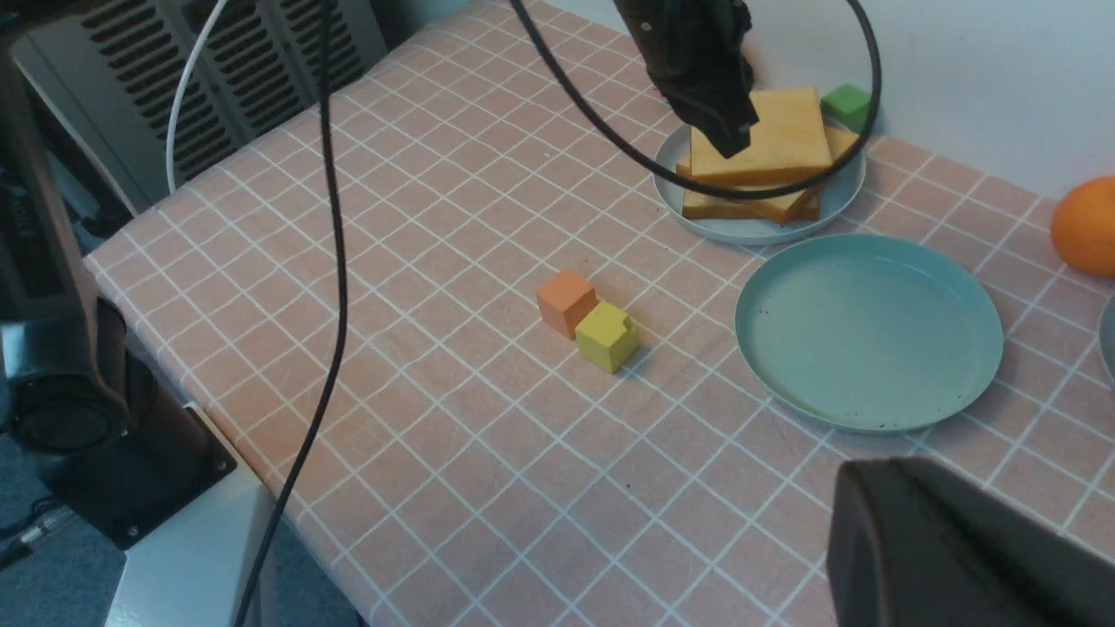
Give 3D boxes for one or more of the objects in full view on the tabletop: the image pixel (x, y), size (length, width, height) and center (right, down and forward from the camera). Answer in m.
yellow block: [607, 337]; [0.038, 0.035, 0.038]; [0.040, 0.023, 0.610] m
orange block: [564, 301]; [0.039, 0.036, 0.039]; [0.010, -0.003, 0.639] m

